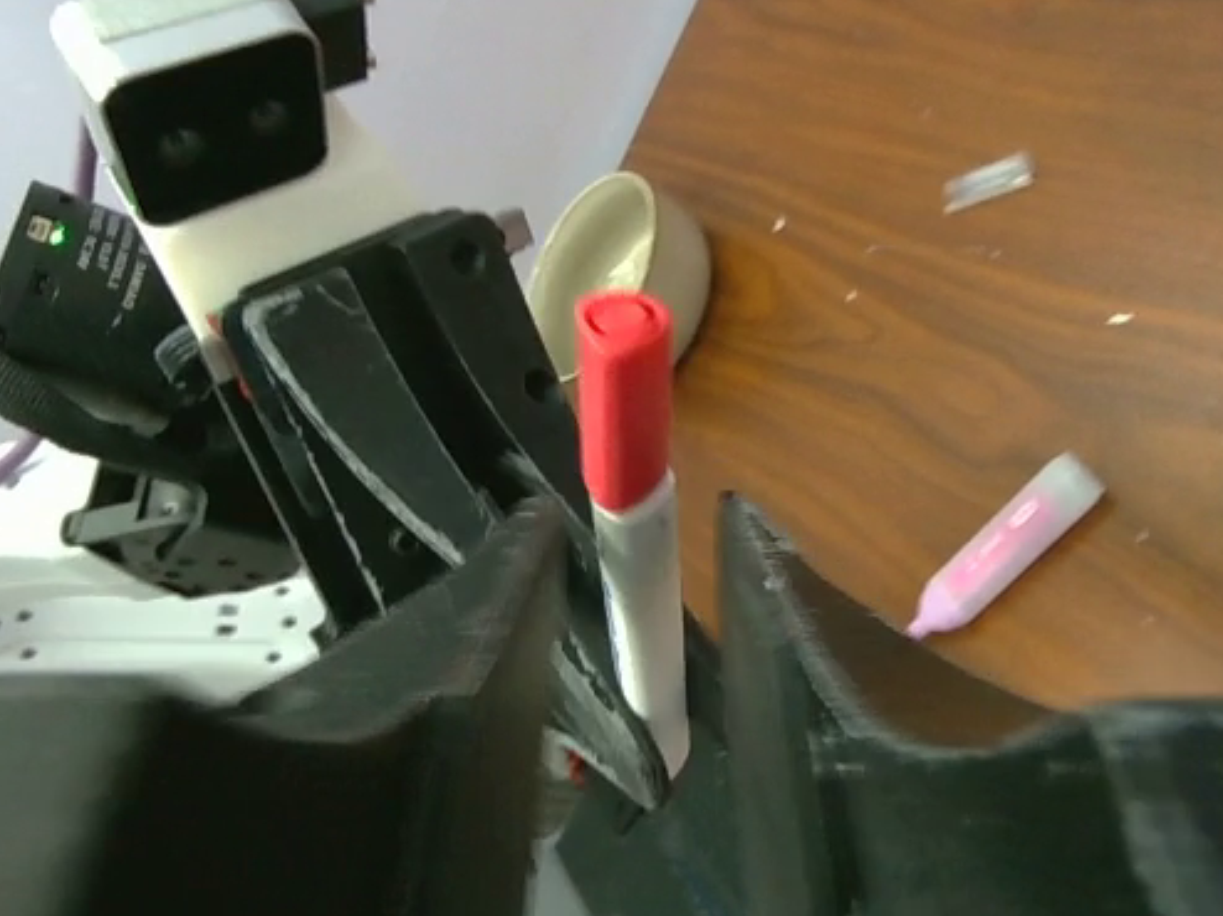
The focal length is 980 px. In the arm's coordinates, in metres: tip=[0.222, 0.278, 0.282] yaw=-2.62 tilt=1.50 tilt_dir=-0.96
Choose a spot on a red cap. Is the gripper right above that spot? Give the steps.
Red cap: at (620, 328)
Where the gripper would land: (634, 516)
Error right in the picture ~ 0.027 m
Error up in the picture ~ 0.010 m
Picture right, in the arm's axes = (cos(yaw), sin(yaw)) = (cos(-2.62), sin(-2.62)) = (-0.867, -0.498)
Picture up, in the arm's axes = (-sin(yaw), cos(yaw)) = (0.498, -0.867)
Move = error right * picture right + error up * picture up = 0.027 * (-0.867, -0.498) + 0.010 * (0.498, -0.867) = (-0.018, -0.022) m
Target = tip + move = (0.222, 0.278) + (-0.018, -0.022) = (0.204, 0.256) m
Distance to move = sqrt((-0.018)**2 + (-0.022)**2) = 0.028 m
Lined up (within 0.02 m)? 0.028 >= 0.02, so no
